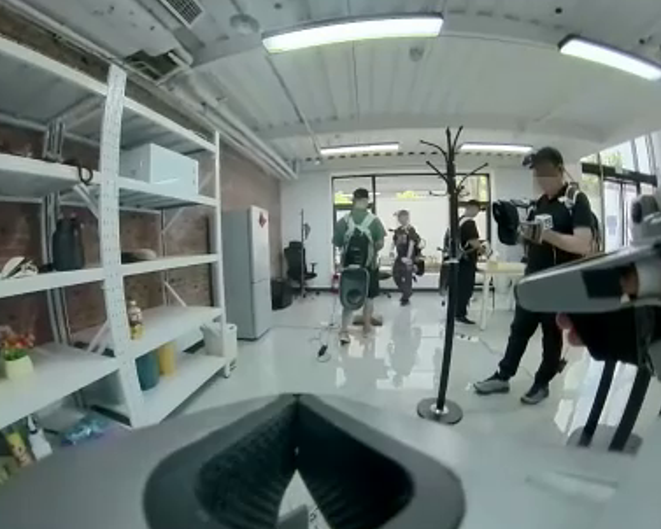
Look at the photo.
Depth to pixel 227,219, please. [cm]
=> The camera is 259.7 centimeters from pixel 227,219.
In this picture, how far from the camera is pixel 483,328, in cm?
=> Approximately 298.7 centimeters.
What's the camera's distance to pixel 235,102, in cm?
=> I'd estimate 277.6 centimeters.
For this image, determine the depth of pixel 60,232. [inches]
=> It's roughly 27.9 inches from the lens.
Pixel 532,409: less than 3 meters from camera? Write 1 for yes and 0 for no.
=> 1
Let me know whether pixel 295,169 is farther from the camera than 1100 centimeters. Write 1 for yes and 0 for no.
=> 0
